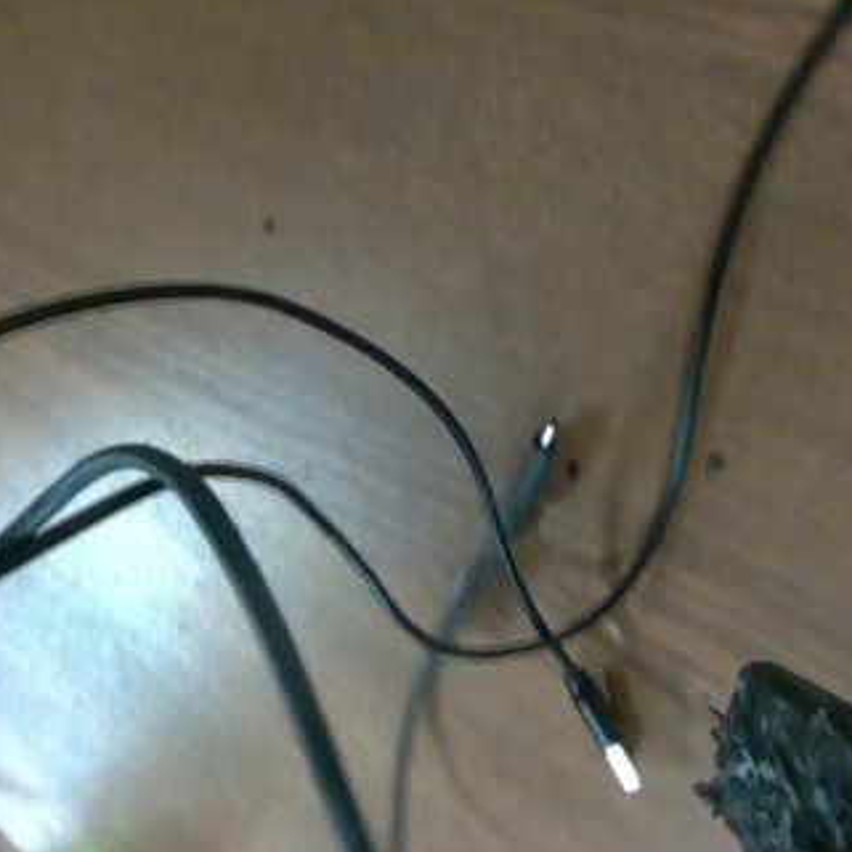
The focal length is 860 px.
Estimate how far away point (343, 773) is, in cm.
31.6
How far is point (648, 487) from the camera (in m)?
0.24
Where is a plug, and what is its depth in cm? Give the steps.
Pixel: (595, 707)
Edges: (573, 670), (639, 789)
Size in pixels = √((639 - 573)² + (789 - 670)²) = 136 px
True size ≈ 3.9 cm
Depth = focal length · true size / size in pixels = 860 · 3.9 / 136 = 24.7 cm
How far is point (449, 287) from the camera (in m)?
0.27
